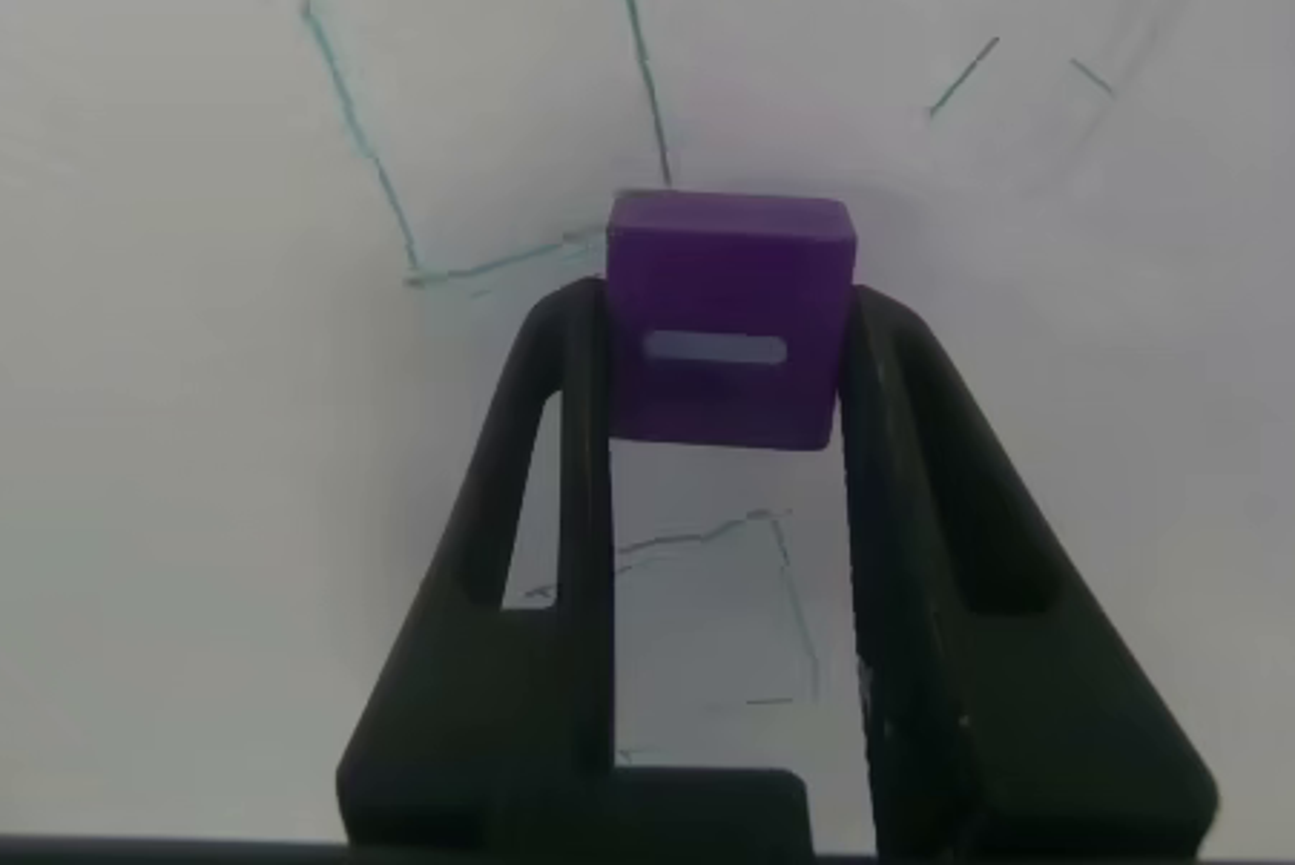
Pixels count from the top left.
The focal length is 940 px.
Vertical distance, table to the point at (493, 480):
60 millimetres
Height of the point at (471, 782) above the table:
94 millimetres
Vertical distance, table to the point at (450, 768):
93 millimetres
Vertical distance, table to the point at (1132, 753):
94 millimetres
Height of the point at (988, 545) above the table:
70 millimetres
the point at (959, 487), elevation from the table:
62 millimetres
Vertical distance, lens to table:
137 millimetres
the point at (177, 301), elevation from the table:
0 millimetres
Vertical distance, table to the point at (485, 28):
0 millimetres
